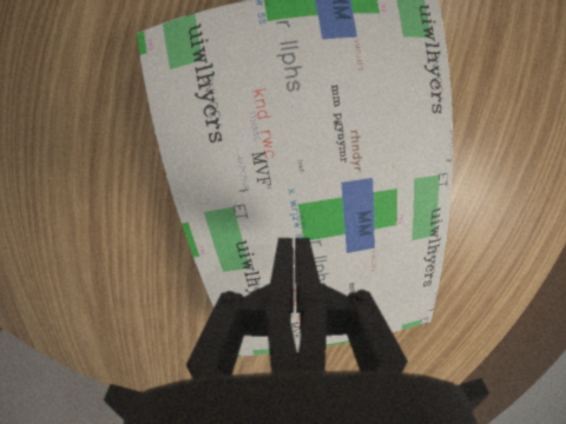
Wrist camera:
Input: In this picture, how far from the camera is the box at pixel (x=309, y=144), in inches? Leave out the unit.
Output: 5.1
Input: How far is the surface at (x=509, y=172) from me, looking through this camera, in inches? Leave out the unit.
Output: 7.1
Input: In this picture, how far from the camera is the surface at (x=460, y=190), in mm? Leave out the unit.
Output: 186
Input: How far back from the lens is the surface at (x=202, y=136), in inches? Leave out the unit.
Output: 5.0
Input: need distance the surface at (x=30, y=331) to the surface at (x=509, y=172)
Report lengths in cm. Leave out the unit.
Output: 61.9
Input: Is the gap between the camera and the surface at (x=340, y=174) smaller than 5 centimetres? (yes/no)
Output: no
